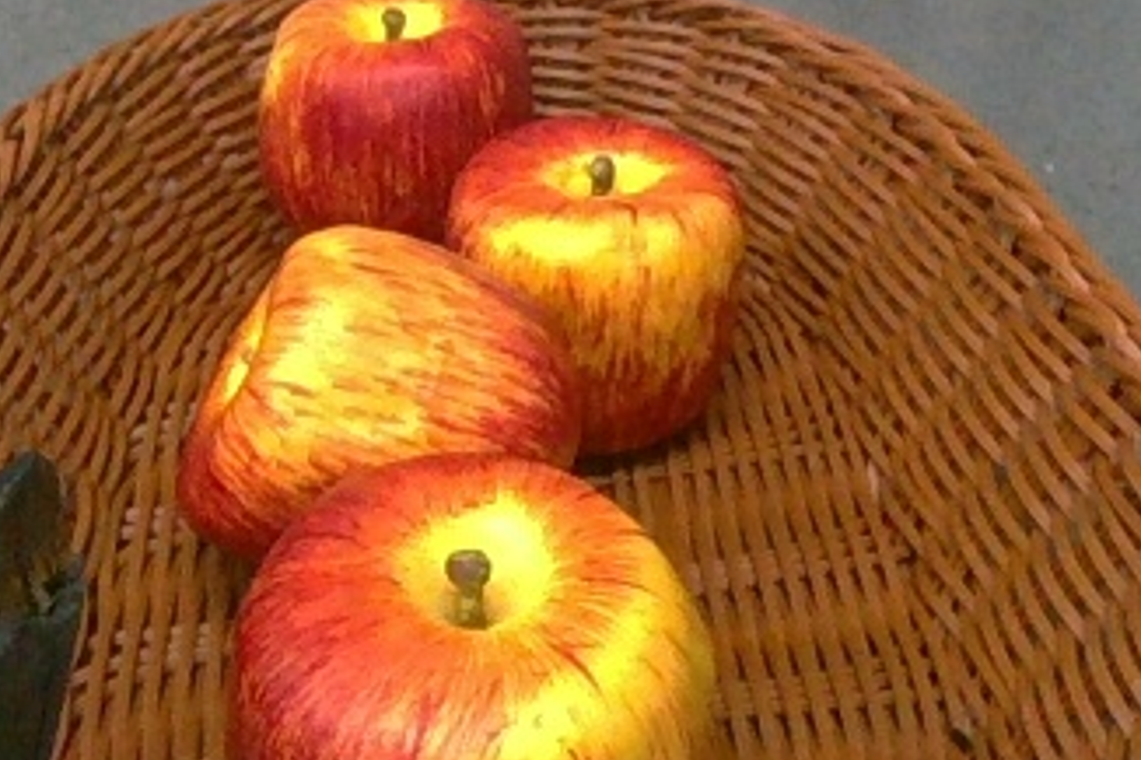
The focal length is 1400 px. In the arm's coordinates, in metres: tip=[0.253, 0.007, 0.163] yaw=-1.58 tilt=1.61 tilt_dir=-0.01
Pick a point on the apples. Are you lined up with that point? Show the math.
Apples: pixel (474, 719)
Spot straight below the gripper: below the image
Gap right in the image: about -0.009 m
Gap up in the image: about 0.044 m
Image right, in the arm's axes = (cos(yaw), sin(yaw)) = (cos(-1.58), sin(-1.58)) = (-0.009, -1.000)
Image up, in the arm's axes = (-sin(yaw), cos(yaw)) = (1.000, -0.009)
Move = gap right * image right + gap up * image up = -0.009 * (-0.009, -1.000) + 0.044 * (1.000, -0.009) = (0.044, 0.009) m
Target = tip + move = (0.253, 0.007) + (0.044, 0.009) = (0.297, 0.016) m
Length of the move = sqrt(0.044^2 + 0.009^2) = 0.045 m
Lined up (within 0.02 m)? 0.045 >= 0.02, so no
